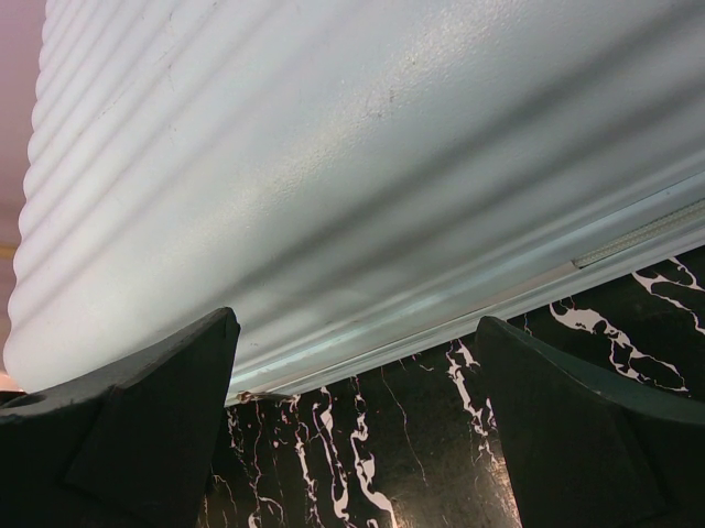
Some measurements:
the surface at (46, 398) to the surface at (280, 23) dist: 11.6 cm
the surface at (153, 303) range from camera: 18.2 cm
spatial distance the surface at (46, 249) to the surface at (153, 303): 10.1 cm
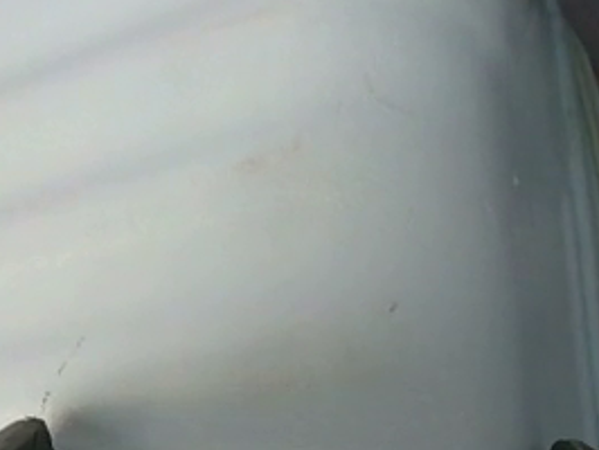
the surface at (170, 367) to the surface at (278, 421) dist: 2.2 cm
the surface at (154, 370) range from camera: 14.0 cm
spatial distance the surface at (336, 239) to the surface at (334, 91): 2.7 cm
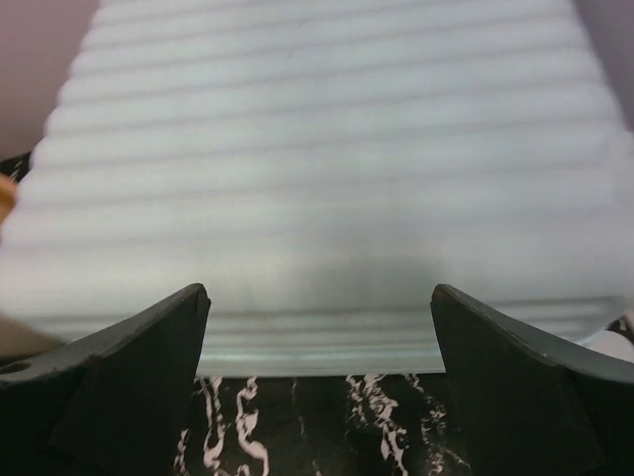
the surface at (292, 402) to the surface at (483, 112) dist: 32.5 cm
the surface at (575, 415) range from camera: 6.4 cm
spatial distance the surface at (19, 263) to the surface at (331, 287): 18.7 cm
